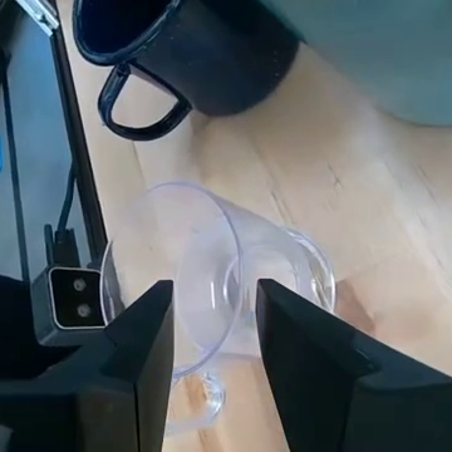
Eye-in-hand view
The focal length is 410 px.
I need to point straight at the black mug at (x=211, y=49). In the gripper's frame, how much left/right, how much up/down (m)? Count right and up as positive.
0.004, 0.067
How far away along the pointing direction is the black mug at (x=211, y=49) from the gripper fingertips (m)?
0.112
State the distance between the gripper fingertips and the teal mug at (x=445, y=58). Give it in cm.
9.1
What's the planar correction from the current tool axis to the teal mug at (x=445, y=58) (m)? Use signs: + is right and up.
0.063, 0.060
